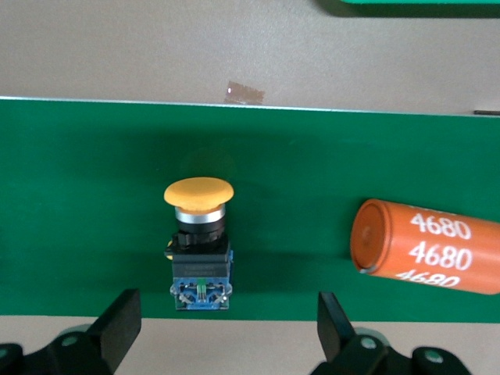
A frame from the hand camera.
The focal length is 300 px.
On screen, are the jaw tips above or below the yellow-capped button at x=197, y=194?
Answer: Below.
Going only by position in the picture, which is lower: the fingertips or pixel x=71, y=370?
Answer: Pixel x=71, y=370.
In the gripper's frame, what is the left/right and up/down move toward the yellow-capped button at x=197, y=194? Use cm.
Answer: 1.9 cm left, 5.5 cm up.
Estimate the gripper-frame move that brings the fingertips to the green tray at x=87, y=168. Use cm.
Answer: 8.9 cm left, 7.0 cm up, 2.8 cm forward.
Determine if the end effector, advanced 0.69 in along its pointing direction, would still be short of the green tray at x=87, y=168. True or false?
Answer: True.
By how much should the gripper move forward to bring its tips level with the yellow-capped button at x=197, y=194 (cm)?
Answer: 1.1 cm.
